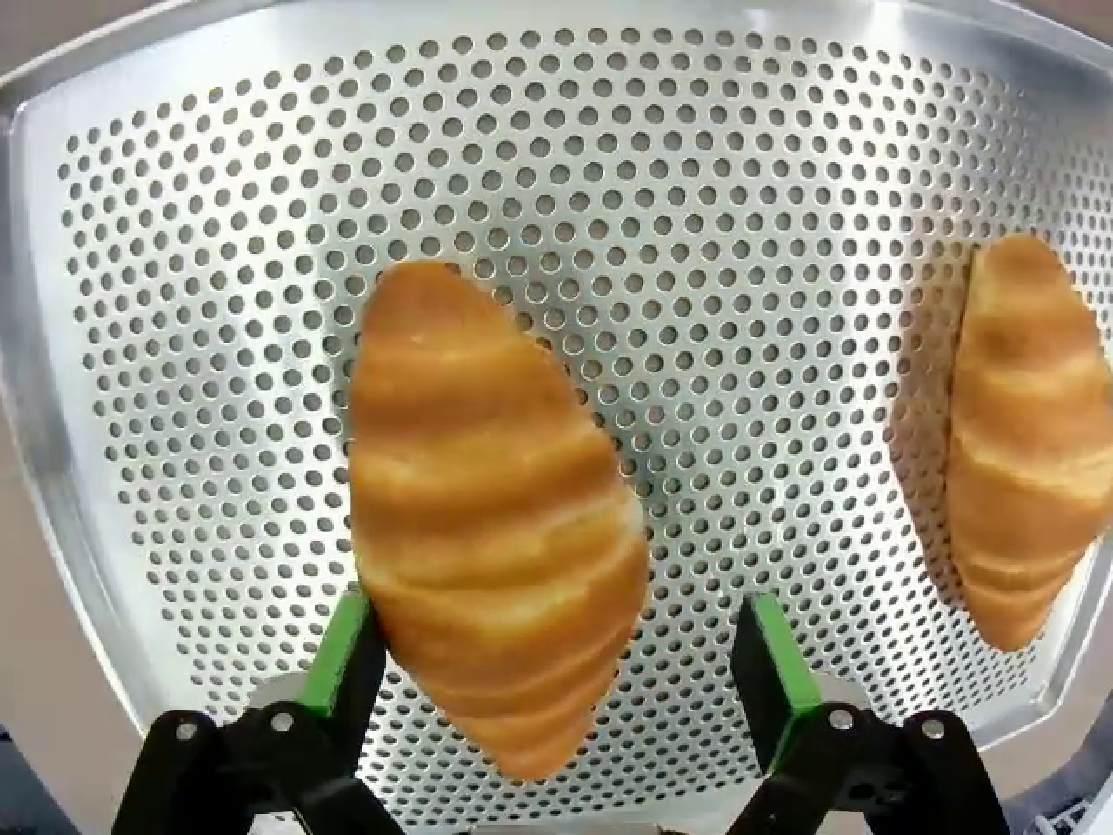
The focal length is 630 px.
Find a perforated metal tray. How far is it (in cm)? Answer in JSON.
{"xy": [727, 200], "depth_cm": 14.7}
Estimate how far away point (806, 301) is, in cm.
15.6
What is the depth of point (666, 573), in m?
0.180
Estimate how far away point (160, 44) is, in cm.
11.8
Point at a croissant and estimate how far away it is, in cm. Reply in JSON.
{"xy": [499, 534], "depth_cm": 12.2}
